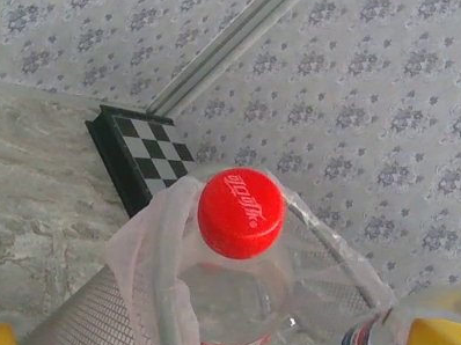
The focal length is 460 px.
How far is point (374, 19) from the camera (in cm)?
71.6
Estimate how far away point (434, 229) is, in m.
0.668
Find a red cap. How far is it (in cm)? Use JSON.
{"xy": [240, 212], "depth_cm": 15.1}
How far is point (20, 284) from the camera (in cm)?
46.9
